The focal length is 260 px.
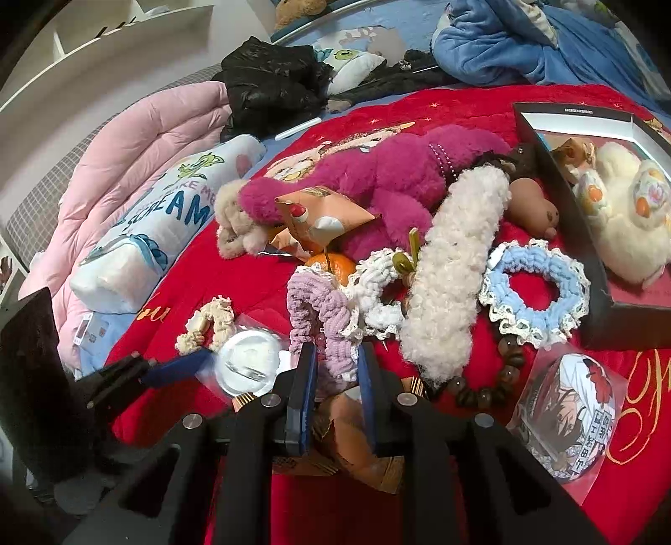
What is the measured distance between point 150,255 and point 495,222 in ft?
1.512

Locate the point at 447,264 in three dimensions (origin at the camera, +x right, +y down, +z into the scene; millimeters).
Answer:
(47, -8, 99)

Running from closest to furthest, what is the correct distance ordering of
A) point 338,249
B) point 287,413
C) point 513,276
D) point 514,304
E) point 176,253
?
point 287,413, point 514,304, point 513,276, point 338,249, point 176,253

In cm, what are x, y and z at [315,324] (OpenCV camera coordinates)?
(-1.0, 2.2, 14.1)

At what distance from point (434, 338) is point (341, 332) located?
0.044 meters

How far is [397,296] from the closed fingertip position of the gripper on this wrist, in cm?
4.5

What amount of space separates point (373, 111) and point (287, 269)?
501 millimetres

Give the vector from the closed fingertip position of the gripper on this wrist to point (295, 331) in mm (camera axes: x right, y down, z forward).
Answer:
(-23, -10, 14)

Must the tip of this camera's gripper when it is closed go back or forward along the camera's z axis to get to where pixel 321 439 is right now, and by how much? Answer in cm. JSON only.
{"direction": "back", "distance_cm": 3.0}

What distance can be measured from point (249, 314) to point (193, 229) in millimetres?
353

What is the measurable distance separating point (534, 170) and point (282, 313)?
23.5 centimetres

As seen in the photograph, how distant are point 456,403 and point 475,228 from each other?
0.254ft

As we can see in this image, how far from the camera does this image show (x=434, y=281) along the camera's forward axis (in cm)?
10.0

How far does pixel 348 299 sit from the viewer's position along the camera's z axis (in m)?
0.128

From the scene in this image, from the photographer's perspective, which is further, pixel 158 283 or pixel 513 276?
pixel 158 283

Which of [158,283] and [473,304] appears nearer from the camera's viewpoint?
[473,304]

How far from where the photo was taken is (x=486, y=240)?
0.100 m

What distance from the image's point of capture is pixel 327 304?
0.405 feet

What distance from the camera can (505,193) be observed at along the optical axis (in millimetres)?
113

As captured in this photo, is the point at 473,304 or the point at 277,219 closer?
the point at 473,304

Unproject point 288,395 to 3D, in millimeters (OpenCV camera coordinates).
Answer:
(-16, 39, 84)

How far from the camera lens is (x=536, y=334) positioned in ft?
0.286

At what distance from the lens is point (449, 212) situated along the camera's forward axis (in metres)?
0.107

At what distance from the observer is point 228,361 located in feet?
0.514

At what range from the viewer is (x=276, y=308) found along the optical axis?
191mm

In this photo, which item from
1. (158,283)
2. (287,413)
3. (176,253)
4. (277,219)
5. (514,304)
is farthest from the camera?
(176,253)

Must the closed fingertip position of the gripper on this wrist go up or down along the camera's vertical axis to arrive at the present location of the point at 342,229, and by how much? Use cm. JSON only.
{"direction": "up", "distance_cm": 6.6}
